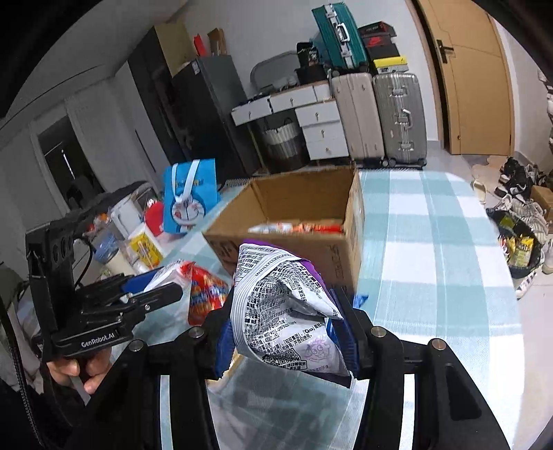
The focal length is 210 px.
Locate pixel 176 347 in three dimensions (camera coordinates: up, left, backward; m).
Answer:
(-0.039, 0.040, -0.064)

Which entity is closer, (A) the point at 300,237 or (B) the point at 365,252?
(A) the point at 300,237

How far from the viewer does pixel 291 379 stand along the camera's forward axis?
0.200 metres

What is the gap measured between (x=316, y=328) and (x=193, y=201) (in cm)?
69.2

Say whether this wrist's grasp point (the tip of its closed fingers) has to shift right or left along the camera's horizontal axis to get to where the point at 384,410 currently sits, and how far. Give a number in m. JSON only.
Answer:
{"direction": "right", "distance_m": 0.026}

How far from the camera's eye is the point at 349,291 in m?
0.251

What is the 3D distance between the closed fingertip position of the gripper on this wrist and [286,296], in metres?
0.032

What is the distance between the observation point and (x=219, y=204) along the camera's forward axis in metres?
0.651

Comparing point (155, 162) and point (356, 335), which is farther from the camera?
point (155, 162)

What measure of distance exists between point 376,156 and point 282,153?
86.5cm

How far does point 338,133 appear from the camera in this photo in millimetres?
1562

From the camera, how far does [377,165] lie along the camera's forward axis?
1.587 meters

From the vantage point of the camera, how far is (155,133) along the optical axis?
2.414 metres

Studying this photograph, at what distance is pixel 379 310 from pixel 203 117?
2.465 metres

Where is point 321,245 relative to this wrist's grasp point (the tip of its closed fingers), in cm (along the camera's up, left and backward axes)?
(3.1, -3.6, -8.8)

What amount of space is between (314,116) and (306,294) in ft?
5.872

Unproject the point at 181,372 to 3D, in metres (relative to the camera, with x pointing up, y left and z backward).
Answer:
(-0.042, 0.033, -0.052)

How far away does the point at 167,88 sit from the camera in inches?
73.51

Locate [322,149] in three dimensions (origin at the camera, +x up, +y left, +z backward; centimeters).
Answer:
(79.5, -31.7, -172.6)

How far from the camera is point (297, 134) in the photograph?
1811 millimetres

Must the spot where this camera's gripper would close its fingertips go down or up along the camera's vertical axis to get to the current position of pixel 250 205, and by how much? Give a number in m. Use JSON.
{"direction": "up", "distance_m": 0.101}

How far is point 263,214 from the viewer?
43.4cm

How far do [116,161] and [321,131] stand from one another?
3084mm

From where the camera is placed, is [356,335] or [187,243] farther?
[187,243]

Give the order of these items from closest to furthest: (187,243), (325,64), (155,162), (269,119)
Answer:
(187,243) → (325,64) → (269,119) → (155,162)

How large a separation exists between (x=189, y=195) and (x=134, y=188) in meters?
1.473

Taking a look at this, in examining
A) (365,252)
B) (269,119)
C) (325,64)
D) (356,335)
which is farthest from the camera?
(269,119)
